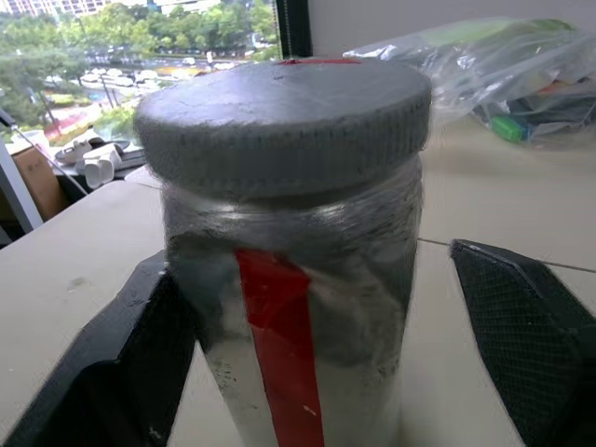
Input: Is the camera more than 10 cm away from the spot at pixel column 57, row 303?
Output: yep
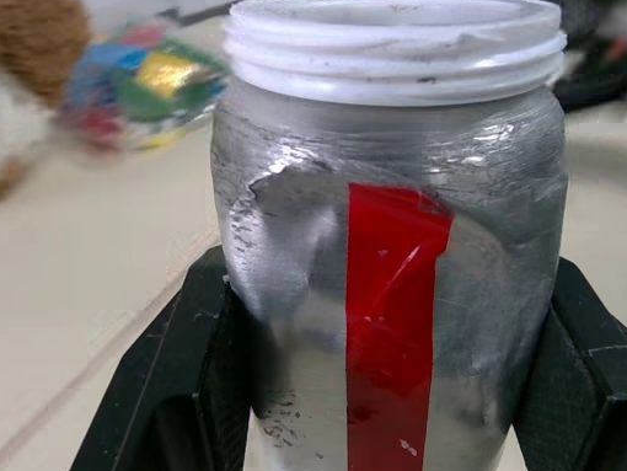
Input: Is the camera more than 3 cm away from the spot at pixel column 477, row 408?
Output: yep
